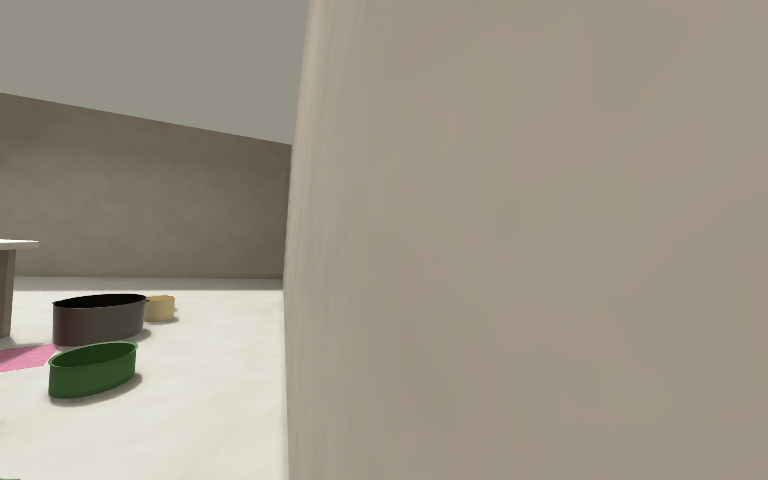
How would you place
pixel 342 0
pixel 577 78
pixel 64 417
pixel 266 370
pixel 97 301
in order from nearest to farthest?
pixel 577 78, pixel 342 0, pixel 64 417, pixel 266 370, pixel 97 301

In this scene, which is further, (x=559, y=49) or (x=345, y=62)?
(x=345, y=62)

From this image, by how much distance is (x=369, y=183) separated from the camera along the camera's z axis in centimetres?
31.2

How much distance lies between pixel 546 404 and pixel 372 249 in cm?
20.9

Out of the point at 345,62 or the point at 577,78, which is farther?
the point at 345,62

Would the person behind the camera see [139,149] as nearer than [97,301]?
No

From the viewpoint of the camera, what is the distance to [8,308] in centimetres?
217.8

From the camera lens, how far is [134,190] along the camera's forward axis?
191.66 inches

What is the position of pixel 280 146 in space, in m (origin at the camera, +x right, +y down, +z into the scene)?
(-2.197, -1.985, 5.719)

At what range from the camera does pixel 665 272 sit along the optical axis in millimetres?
68

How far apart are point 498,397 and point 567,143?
0.343 ft

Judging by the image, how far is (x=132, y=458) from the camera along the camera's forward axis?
113.5 cm

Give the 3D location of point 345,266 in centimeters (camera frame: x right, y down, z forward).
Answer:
(-5.7, 3.9, 39.8)

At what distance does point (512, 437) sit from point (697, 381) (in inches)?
2.69

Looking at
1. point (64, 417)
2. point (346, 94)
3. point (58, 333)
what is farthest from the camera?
point (58, 333)

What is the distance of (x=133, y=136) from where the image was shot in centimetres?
484.5

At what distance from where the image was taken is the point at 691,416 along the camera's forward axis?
6.2 centimetres

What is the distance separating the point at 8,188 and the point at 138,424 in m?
5.90

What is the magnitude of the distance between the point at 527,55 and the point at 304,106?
2007 mm

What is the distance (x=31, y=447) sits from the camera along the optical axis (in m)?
1.16

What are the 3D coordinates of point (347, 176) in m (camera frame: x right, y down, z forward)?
(-0.058, -0.100, 0.425)

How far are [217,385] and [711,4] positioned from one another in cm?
222.0

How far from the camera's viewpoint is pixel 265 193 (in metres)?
5.64
